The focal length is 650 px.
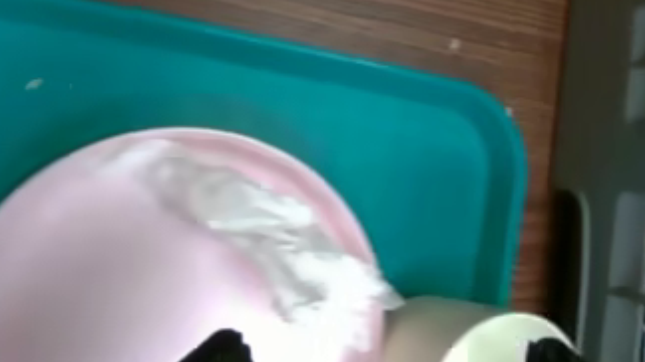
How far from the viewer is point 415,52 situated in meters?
0.341

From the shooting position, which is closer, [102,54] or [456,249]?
[102,54]

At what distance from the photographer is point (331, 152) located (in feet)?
1.079

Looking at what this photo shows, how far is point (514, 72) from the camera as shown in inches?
14.06

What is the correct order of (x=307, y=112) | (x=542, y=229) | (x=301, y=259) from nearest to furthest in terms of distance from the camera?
(x=301, y=259) → (x=307, y=112) → (x=542, y=229)

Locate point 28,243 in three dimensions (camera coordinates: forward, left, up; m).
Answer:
(0.281, 0.120, -0.025)

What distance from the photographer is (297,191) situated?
0.311 metres

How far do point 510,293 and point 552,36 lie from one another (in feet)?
0.494

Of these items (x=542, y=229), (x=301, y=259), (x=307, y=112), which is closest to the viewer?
(x=301, y=259)

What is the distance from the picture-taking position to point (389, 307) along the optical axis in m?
0.313

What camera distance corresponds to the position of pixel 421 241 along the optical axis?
34.3 centimetres

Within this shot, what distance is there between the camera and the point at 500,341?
0.264m

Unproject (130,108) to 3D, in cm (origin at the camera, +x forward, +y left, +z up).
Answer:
(30.4, 8.7, 3.4)

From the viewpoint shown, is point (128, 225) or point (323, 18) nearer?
point (128, 225)

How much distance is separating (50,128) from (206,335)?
11.6cm

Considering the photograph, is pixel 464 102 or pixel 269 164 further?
pixel 464 102

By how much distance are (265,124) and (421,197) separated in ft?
0.297

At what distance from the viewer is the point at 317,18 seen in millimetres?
327

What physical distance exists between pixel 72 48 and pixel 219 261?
117 millimetres

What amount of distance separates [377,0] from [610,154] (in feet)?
0.478

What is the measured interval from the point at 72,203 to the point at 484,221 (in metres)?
0.205

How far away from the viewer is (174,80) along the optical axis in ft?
1.012

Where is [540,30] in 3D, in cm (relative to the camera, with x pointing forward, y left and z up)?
(36.1, -12.7, 8.7)
